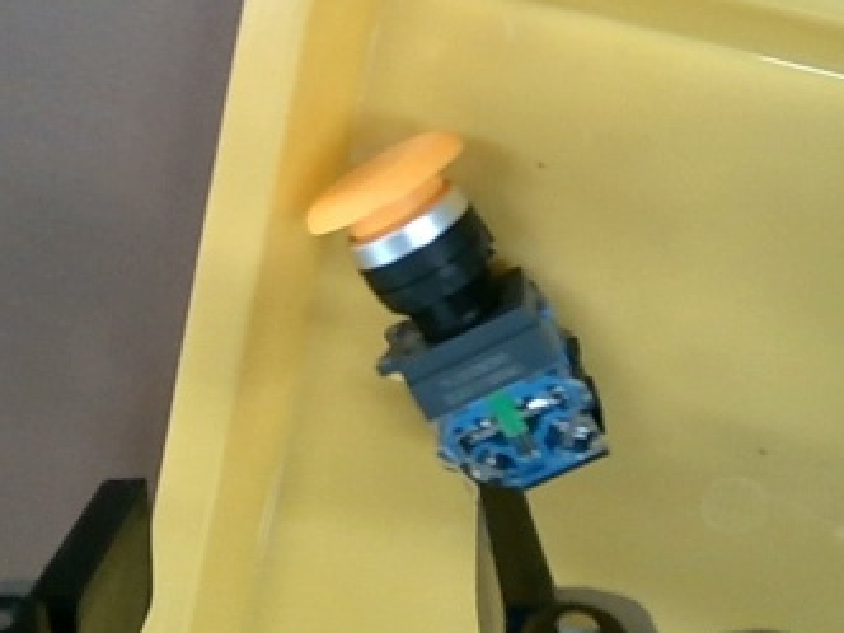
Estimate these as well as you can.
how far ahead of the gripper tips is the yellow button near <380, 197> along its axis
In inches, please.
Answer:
1.7 in
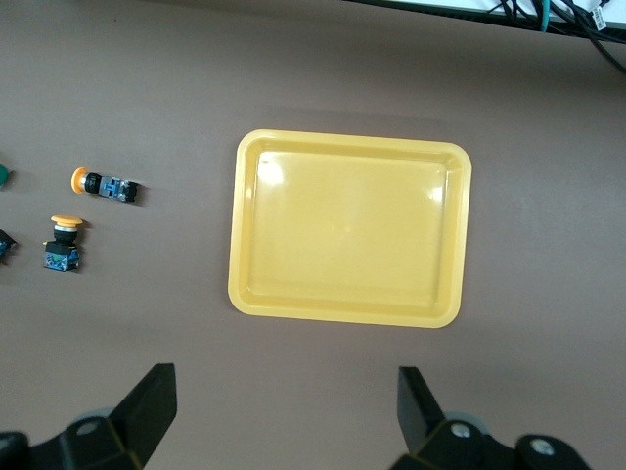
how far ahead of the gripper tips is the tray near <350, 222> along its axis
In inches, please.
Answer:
15.9 in
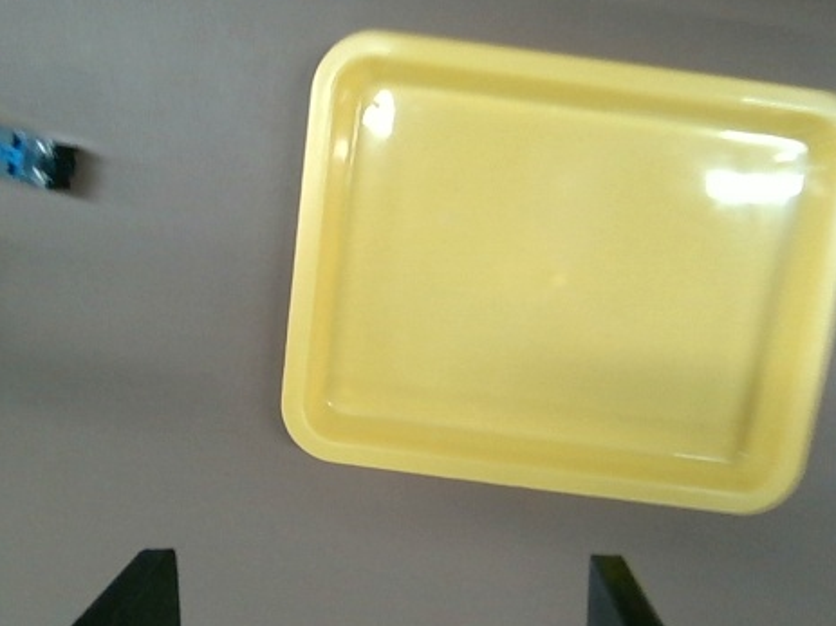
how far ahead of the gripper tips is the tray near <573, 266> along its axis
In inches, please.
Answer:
11.6 in
